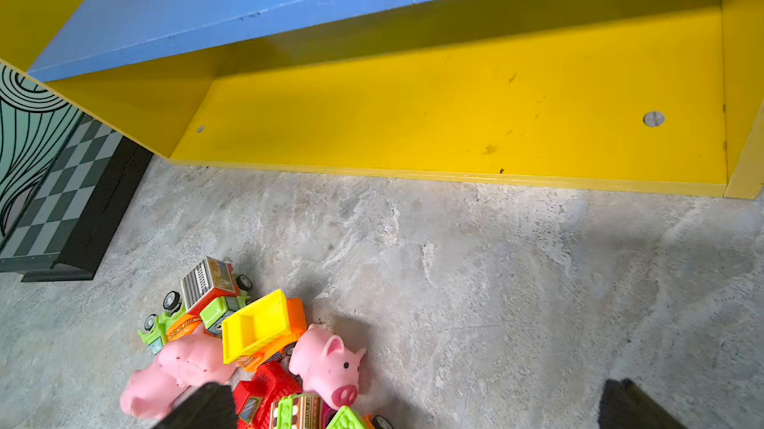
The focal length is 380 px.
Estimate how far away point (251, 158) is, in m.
0.343
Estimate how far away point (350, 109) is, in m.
0.310
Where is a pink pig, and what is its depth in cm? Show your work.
Location: (322, 361)
Edge pixels: (294, 349), (357, 383)
Apparent size = √((357 − 294)² + (383 − 349)²) = 72 px
True size ≈ 4.0 cm
Depth = focal length × true size / apparent size = 380 × 4.0 / 72 = 21.1 cm
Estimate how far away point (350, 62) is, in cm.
33.7
